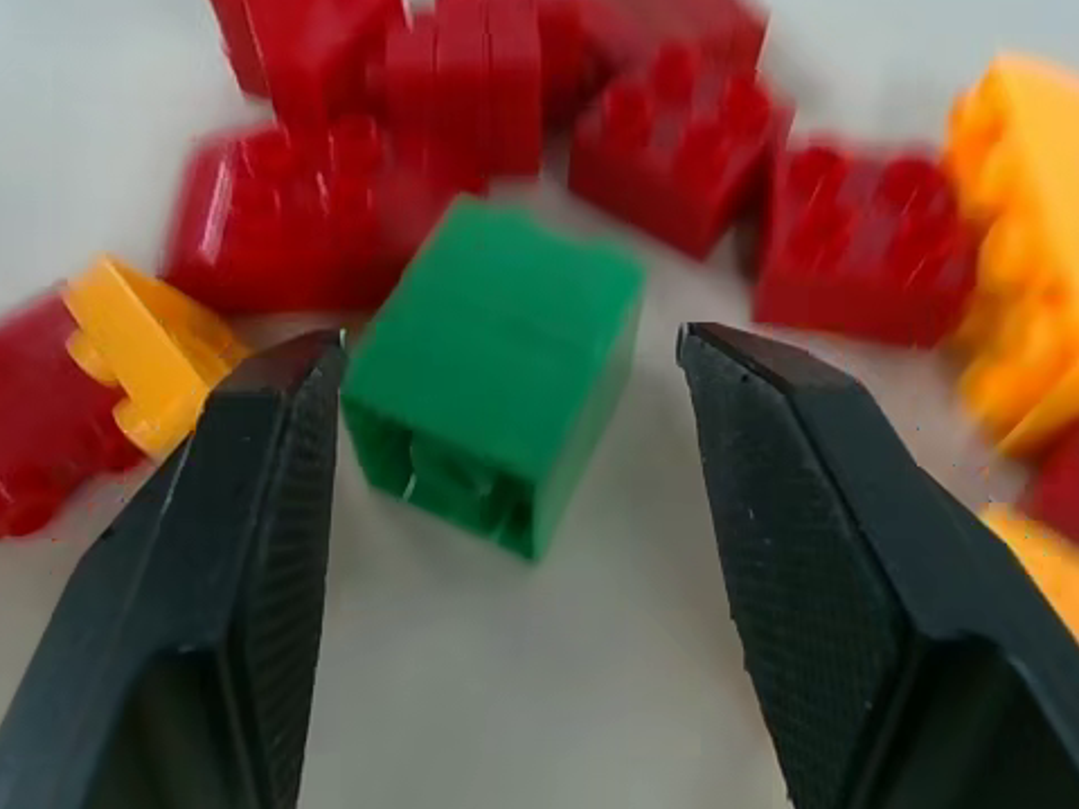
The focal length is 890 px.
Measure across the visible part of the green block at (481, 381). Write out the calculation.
Actual size ≈ 4.4 cm
Edges: (420, 507), (555, 230)
Apparent size = √((555 − 420)² + (507 − 230)²) = 308 px
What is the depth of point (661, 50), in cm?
15.9
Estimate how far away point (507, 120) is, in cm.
15.8
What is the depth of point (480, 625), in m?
0.12
